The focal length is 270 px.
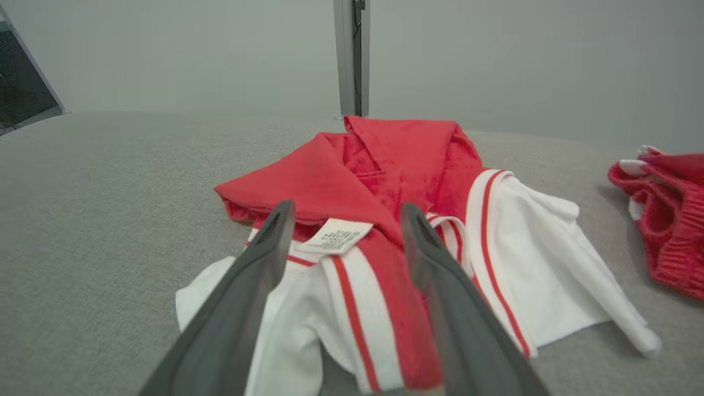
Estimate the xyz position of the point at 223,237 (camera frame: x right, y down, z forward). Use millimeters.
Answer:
(-92, 30, 195)

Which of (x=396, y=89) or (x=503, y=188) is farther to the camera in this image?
(x=396, y=89)

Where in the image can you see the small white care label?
(336, 236)

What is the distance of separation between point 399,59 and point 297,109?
0.879ft

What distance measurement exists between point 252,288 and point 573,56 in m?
0.67

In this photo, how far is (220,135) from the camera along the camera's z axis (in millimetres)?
344

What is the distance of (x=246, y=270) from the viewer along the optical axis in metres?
0.07

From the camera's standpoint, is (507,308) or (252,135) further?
(252,135)

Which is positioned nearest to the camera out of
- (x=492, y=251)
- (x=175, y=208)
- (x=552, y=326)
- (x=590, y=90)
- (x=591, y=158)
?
(x=552, y=326)

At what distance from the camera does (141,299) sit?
0.525 feet

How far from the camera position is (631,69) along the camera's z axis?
1.535ft

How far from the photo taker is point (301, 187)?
0.629ft

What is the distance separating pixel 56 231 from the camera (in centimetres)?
21.3

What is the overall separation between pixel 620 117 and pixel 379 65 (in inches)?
19.58

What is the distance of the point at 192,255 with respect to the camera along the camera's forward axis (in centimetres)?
18.4

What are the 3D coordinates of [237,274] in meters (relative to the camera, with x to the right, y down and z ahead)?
(-0.031, 0.022, 0.074)

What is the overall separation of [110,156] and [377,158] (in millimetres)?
327

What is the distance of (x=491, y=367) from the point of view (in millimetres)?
55
